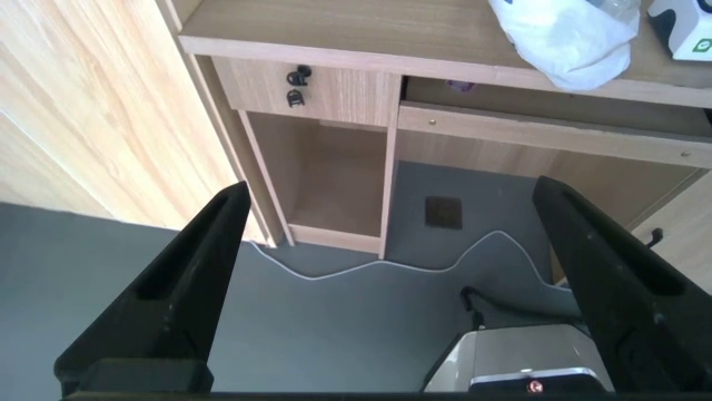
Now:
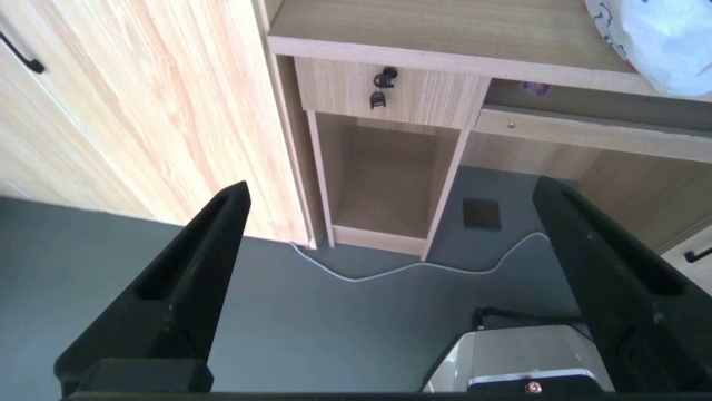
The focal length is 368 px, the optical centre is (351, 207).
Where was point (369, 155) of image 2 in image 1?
[330, 154]
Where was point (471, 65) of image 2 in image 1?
[376, 62]
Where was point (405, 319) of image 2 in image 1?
[360, 316]
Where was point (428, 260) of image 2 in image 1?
[386, 258]
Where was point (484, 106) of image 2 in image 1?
[401, 103]
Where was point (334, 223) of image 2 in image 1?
[290, 222]
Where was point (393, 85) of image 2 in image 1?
[307, 83]
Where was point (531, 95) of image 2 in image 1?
[455, 92]
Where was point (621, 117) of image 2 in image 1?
[539, 113]
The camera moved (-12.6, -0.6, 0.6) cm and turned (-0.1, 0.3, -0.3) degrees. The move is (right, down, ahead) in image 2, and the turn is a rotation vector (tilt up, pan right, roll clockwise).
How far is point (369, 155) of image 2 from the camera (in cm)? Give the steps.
In image 1: (330, 154)
Lens distortion: small
Corrected for the turn = (330, 154) rotated by (0.1, -0.3, 0.3) degrees = (328, 153)
Shift in x = 328 - 369 = -41 px
Pixels from centre = 328 - 351 = -23 px
Depth = (focal length * move right - pixels from centre * move ahead) / shift = (368 * (-12.6) - (-23) * 0.6) / (-41) = (-4636.8 - (-13.8)) / (-41) = -4623 / (-41) = 112.8 cm
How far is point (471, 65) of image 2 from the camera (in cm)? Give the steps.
In image 1: (376, 62)
Lens distortion: small
Corrected for the turn = (376, 62) rotated by (0.1, -0.3, 0.3) degrees = (375, 61)
Shift in x = 375 - 471 = -96 px
Pixels from centre = 375 - 351 = 24 px
Depth = (focal length * move right - pixels from centre * move ahead) / shift = (368 * (-12.6) - 24 * 0.6) / (-96) = (-4636.8 - 14.4) / (-96) = -4651.2 / (-96) = 48.4 cm
